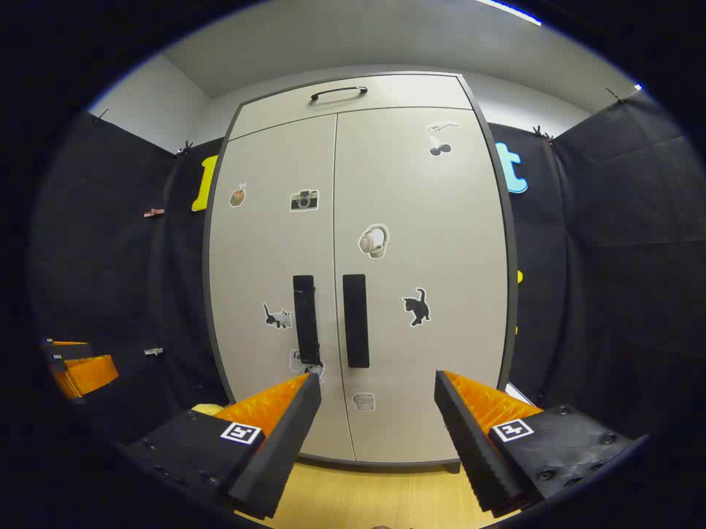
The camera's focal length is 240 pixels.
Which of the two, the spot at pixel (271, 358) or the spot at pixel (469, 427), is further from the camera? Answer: The spot at pixel (271, 358)
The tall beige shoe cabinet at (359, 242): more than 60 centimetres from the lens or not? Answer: No
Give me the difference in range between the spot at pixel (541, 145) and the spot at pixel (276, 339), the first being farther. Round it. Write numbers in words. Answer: Twenty-eight centimetres
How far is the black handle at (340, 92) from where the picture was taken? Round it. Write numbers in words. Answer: Thirty-five centimetres
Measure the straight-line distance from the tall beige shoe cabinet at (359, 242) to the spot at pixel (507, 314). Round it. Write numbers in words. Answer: Twenty-five centimetres
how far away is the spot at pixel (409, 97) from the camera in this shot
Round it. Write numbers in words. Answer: Thirty-two centimetres
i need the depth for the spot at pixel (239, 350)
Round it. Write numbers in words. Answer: Thirty-seven centimetres
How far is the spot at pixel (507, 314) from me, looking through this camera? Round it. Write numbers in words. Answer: Twenty-eight centimetres
